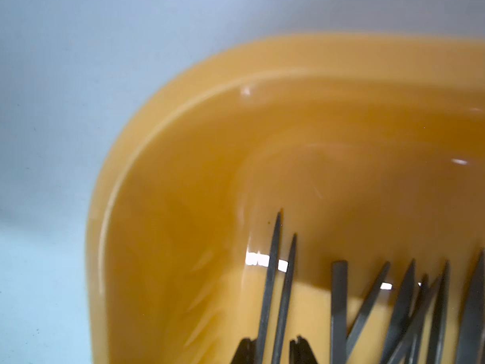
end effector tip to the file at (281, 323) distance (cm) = 2.9
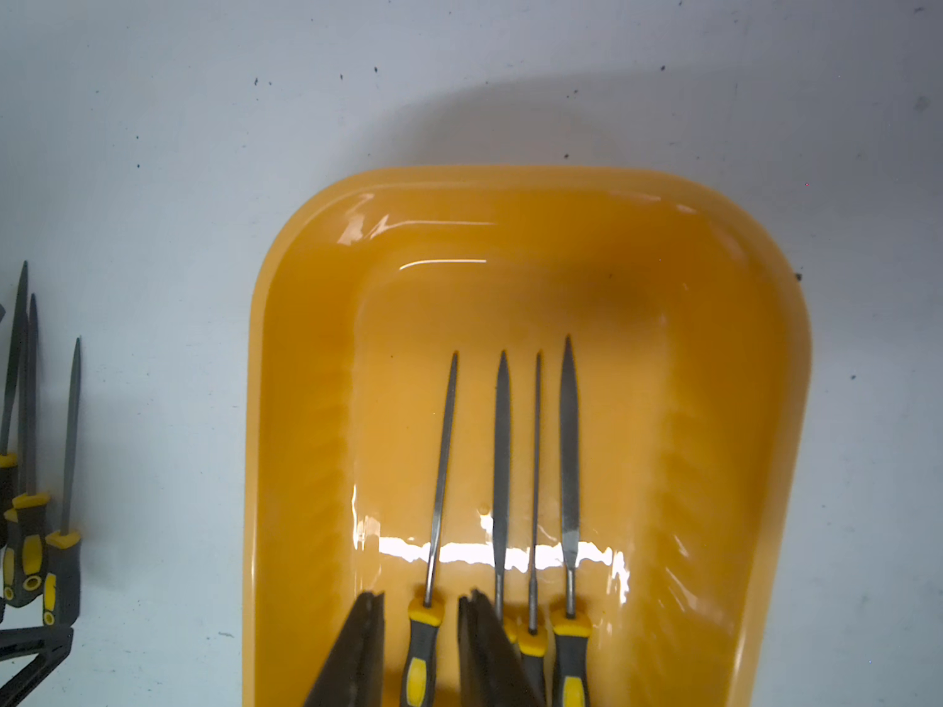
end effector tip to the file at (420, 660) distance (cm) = 13.2
